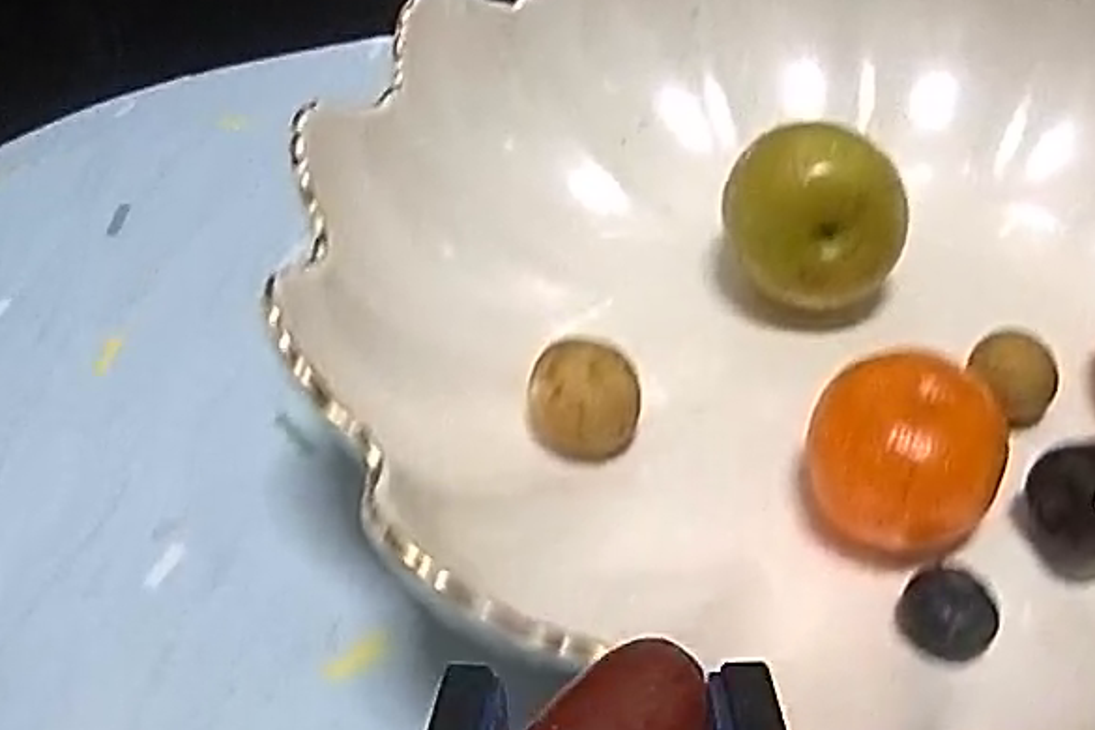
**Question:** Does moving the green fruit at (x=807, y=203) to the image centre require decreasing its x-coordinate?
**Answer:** Yes.

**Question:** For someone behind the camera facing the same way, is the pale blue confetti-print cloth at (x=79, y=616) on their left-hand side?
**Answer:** Yes.

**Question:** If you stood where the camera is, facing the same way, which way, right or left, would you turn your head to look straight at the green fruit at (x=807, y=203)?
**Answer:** Right.

